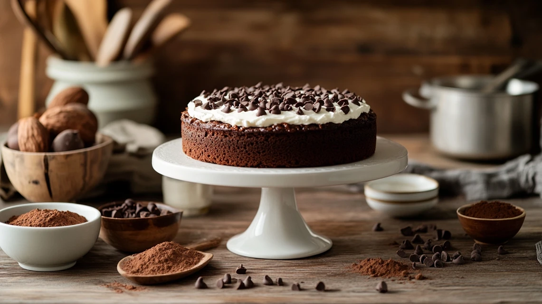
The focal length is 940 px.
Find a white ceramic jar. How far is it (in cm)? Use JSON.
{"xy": [108, 87], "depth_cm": 145.1}
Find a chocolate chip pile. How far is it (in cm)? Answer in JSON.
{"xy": [279, 99], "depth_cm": 106.0}
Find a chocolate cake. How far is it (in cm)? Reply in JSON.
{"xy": [279, 127], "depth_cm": 102.1}
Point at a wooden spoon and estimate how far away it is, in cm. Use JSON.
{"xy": [162, 276], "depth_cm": 98.9}
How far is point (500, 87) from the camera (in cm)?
152.6
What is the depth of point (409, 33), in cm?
161.5
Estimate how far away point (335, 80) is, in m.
1.631
